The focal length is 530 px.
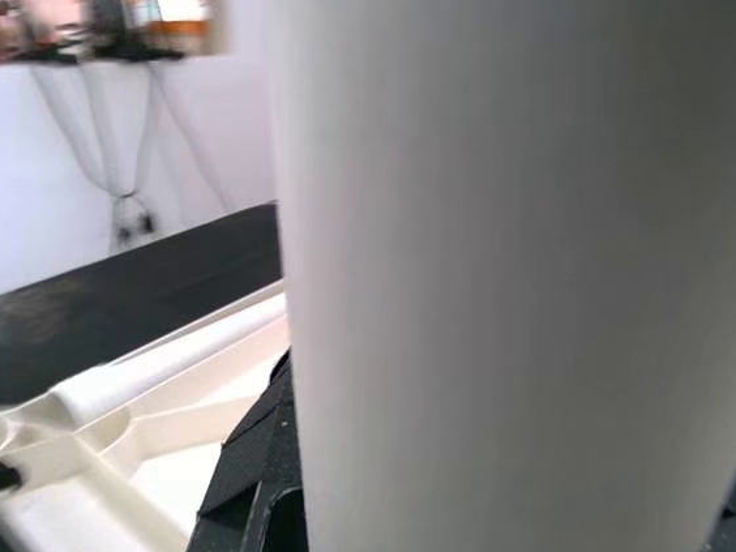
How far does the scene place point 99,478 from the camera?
0.327 m

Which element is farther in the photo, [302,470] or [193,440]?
[193,440]

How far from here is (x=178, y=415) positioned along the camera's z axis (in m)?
0.365

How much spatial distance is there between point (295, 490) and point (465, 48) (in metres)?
0.053

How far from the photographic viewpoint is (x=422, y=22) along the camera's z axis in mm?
42

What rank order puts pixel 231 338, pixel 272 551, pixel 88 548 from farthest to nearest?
pixel 231 338 > pixel 88 548 > pixel 272 551

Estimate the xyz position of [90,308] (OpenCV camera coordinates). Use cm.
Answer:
(-26.7, 3.1, 51.9)

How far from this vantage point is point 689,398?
48 mm

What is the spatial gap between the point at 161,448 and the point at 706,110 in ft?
1.220

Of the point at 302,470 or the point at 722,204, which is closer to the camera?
the point at 722,204

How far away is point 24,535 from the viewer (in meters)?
0.297

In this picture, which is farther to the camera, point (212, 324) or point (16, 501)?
point (212, 324)

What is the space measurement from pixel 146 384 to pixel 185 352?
0.037m

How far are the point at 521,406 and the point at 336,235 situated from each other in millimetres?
24

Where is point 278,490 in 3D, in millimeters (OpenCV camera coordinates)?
(-11, 26, 66)

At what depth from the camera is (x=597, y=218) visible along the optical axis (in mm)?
43

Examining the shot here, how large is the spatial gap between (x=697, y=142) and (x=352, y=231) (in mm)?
30

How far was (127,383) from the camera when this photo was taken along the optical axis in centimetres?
37.0

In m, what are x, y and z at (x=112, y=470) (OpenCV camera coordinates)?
(-0.154, 0.118, 0.326)

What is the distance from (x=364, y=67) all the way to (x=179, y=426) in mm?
360

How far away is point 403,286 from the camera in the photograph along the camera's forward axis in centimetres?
4.9

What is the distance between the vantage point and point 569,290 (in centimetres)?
4.5

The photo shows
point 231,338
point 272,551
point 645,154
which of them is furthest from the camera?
point 231,338
